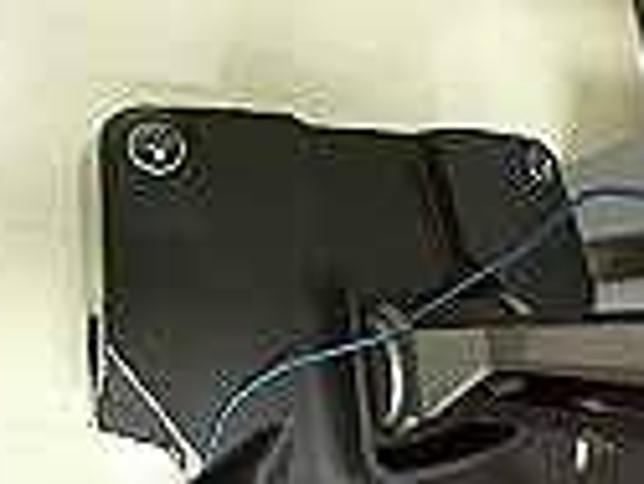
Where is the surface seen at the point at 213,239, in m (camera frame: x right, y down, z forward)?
(-0.108, -0.003, 0.479)

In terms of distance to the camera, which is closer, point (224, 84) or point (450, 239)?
point (450, 239)

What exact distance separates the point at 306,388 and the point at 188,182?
238 millimetres

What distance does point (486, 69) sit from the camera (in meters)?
1.08

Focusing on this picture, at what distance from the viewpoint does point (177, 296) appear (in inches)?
17.90

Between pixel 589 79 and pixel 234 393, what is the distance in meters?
1.27

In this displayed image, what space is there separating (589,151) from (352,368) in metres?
1.04

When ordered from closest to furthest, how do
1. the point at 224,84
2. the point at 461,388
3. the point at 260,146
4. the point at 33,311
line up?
the point at 461,388 → the point at 260,146 → the point at 33,311 → the point at 224,84

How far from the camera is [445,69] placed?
3.383ft

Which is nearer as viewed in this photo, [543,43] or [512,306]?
[512,306]

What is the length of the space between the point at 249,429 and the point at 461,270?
12.80 inches

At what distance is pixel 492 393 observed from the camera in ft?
1.25

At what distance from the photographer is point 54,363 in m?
0.67

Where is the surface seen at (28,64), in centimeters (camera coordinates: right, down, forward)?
(-43.3, -26.4, 72.5)

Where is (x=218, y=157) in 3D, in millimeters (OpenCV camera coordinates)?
(-108, -90, 504)

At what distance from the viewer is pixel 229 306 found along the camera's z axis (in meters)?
0.46

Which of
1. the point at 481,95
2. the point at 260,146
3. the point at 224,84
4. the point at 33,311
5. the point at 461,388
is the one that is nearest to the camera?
the point at 461,388

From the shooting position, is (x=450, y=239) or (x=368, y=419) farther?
(x=450, y=239)

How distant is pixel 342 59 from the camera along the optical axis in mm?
938

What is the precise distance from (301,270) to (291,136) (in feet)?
0.52

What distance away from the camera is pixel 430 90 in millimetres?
1006

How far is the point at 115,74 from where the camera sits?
2.514 ft

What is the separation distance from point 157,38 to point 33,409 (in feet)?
1.95
